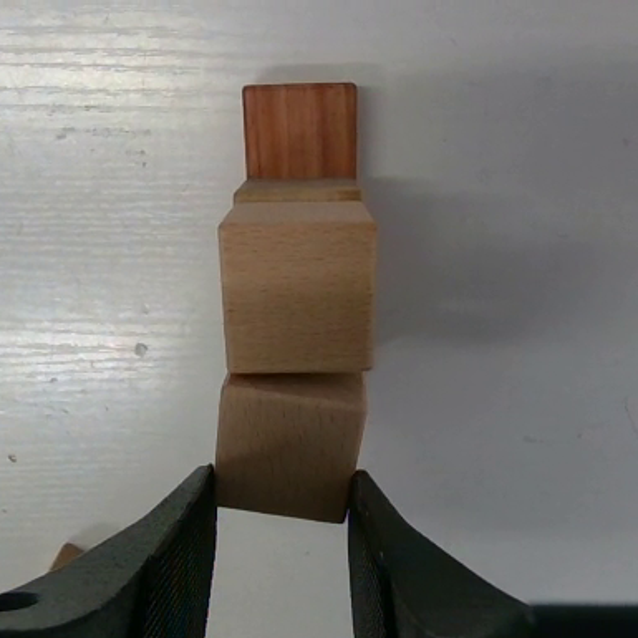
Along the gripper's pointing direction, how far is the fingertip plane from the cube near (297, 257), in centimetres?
1.8 centimetres.
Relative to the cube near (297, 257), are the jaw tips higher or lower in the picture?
Lower.
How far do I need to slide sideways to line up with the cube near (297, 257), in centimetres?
Right 0.4 centimetres.
